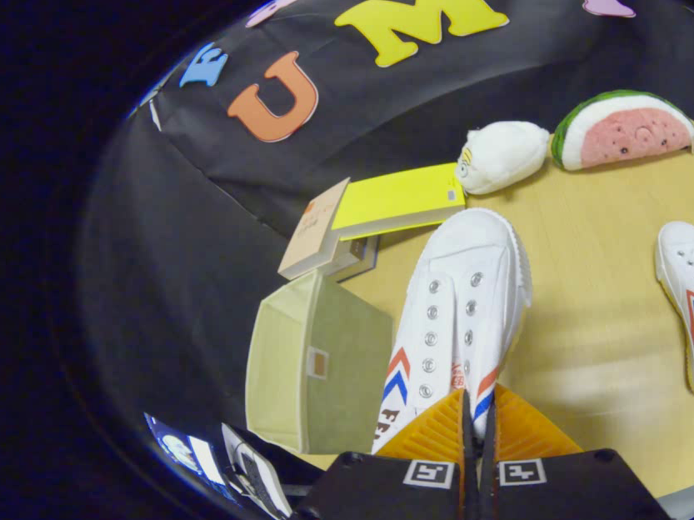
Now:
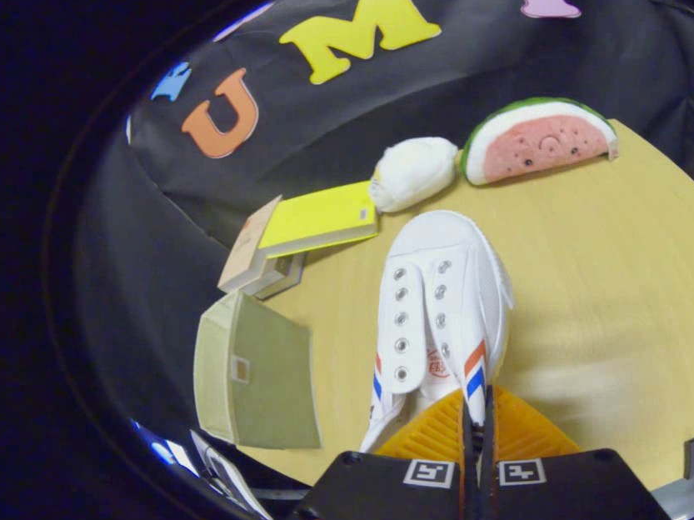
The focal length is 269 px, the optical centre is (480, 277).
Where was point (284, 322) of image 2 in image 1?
[366, 307]
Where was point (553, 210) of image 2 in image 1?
[651, 198]
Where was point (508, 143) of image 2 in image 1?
[606, 131]
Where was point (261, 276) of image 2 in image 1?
[332, 259]
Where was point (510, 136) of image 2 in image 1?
[608, 124]
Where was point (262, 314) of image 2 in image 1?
[342, 298]
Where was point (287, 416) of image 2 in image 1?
[367, 414]
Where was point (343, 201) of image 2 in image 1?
[424, 182]
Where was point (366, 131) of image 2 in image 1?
[439, 115]
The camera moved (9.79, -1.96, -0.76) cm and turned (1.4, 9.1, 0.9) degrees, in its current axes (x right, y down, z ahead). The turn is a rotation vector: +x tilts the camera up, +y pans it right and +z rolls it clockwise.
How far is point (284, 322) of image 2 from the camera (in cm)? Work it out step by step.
Same point in image 1: (366, 307)
Lens distortion: too large to triangulate
Depth by eye ~ 35.8 cm
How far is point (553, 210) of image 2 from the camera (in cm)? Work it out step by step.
Same point in image 1: (651, 198)
Lens distortion: too large to triangulate
Depth by eye ~ 39.8 cm
